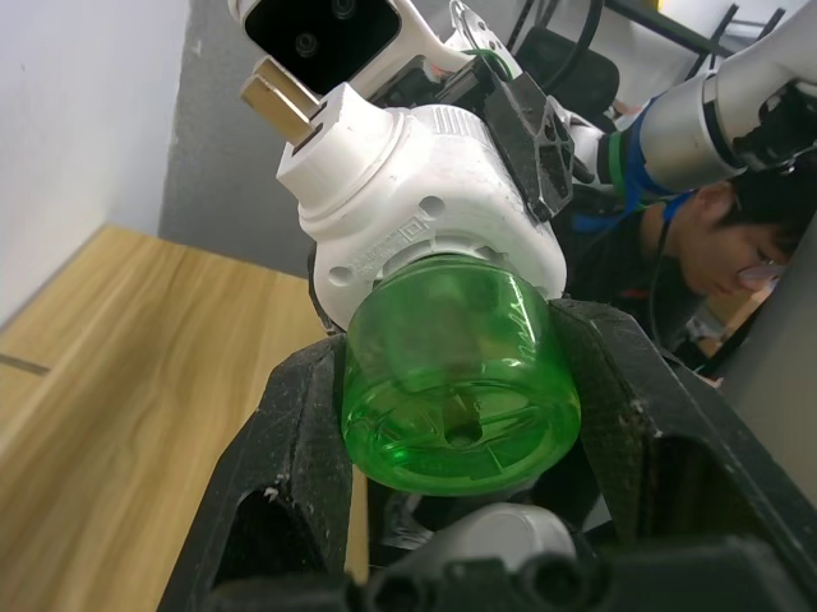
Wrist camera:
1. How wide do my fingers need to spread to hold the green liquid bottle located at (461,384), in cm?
Something like 3.9cm.
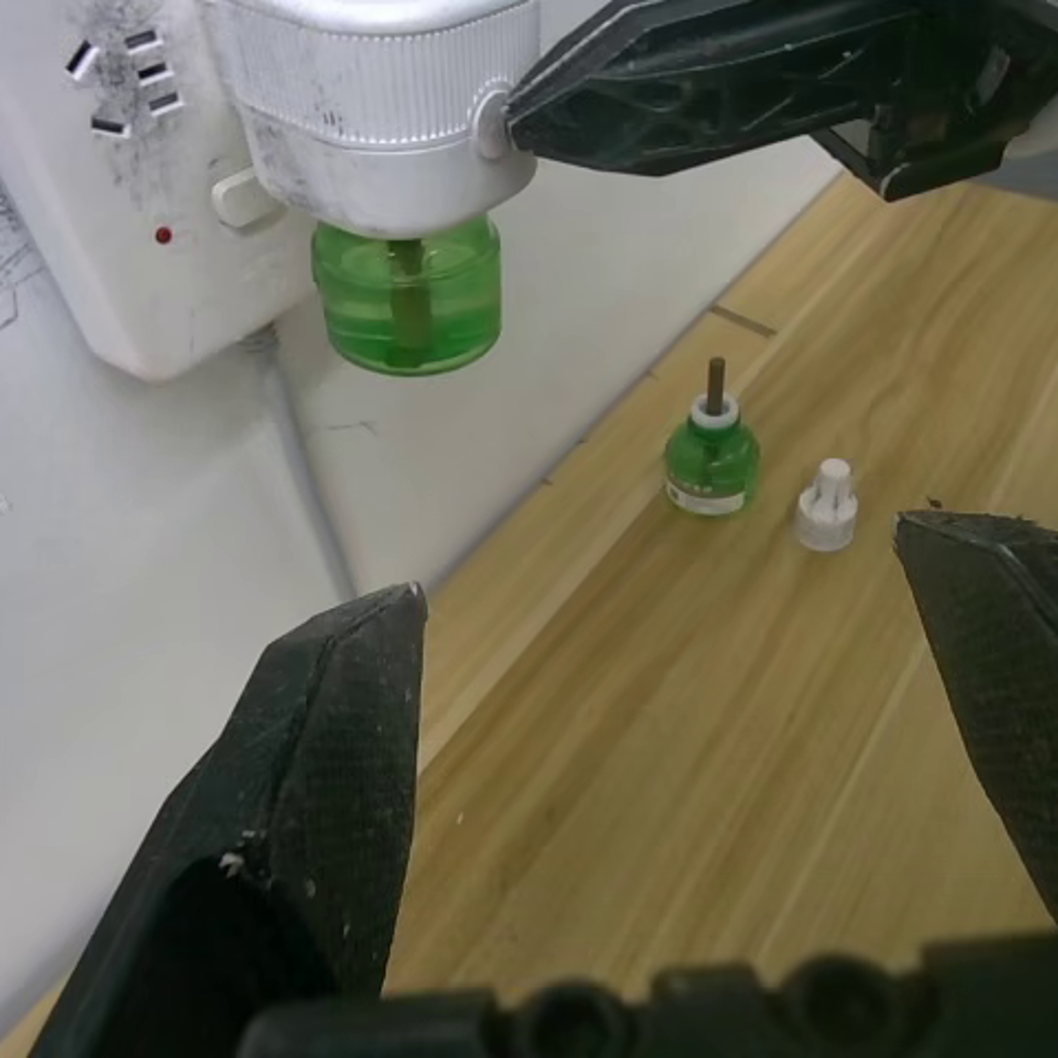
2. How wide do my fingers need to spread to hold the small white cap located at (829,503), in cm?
Something like 2.9cm.
